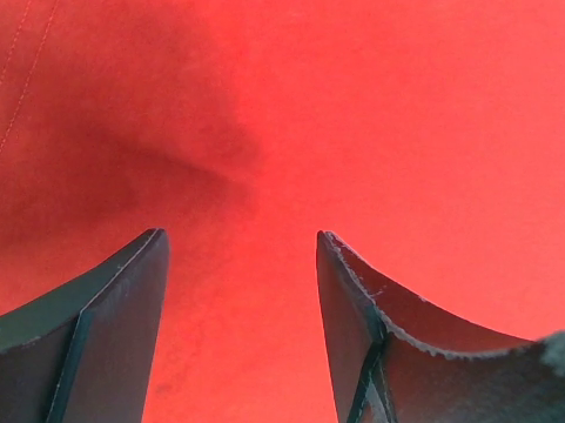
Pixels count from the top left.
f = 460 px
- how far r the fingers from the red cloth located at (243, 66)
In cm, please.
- 6.2 centimeters
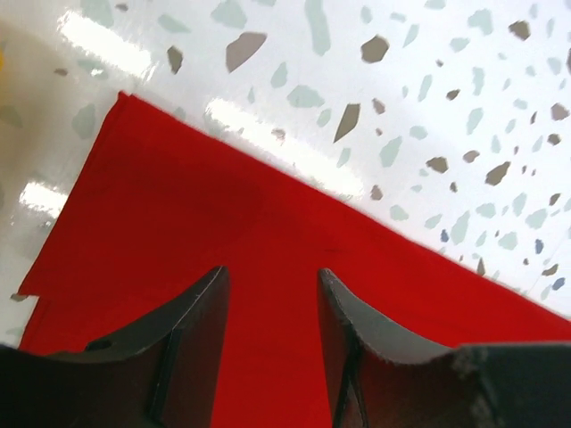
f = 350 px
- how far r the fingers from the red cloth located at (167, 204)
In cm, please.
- 7.9 centimeters
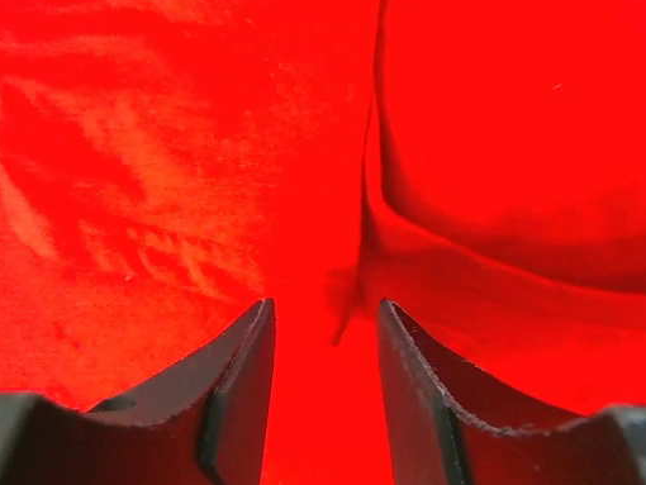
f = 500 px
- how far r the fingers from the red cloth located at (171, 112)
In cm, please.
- 9.2 centimeters
